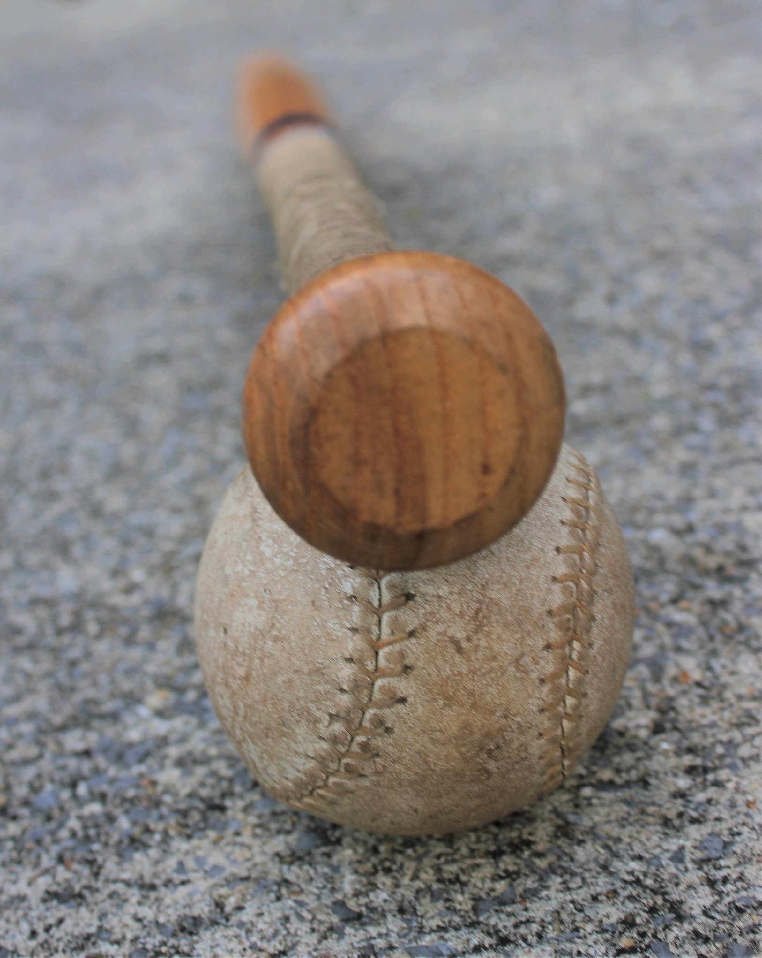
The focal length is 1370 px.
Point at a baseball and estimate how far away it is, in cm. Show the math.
Position in the image: (417, 660)
Edge pixels: (207, 683), (628, 641)
Size in the image = sqrt((628 - 207)^2 + (683 - 641)^2) = 423 px
Actual size ≈ 8.0 cm
Distance from the camera = focal length * actual size / size in the image = 1370 * 8.0 / 423 = 25.9 cm
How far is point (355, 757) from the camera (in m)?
0.258
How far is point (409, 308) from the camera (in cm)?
22.1
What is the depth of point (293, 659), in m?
0.259
